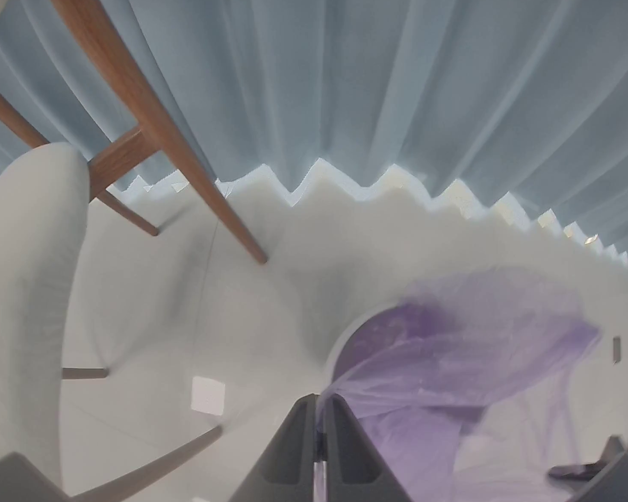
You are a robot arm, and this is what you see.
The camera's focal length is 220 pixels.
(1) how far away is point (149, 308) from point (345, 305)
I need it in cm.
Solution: Approximately 50.4 centimetres
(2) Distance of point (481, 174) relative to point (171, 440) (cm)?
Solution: Approximately 105.4 centimetres
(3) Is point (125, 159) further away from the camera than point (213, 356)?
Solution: No
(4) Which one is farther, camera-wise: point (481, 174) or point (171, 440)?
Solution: Point (481, 174)
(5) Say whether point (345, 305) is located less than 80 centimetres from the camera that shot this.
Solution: Yes
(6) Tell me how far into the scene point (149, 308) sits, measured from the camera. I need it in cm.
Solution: Approximately 48.5 centimetres
